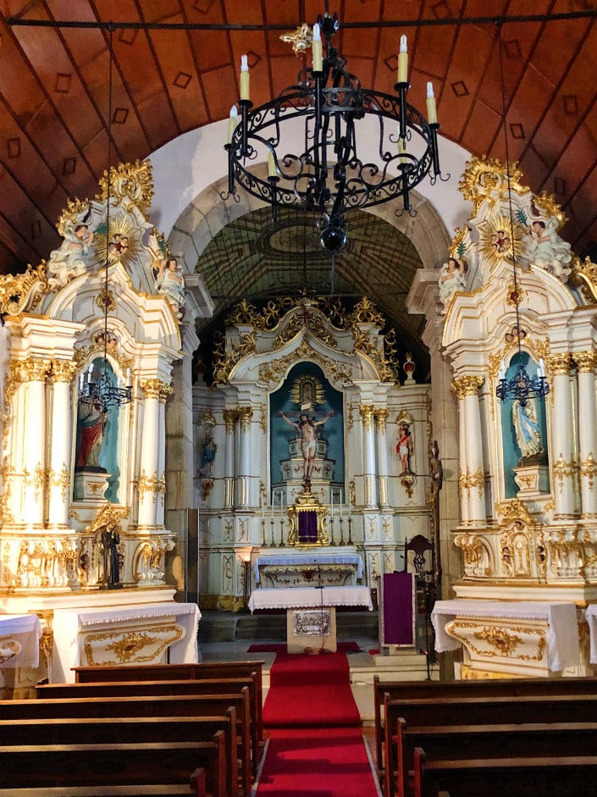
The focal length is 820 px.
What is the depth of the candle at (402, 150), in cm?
541.4
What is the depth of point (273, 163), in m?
5.559
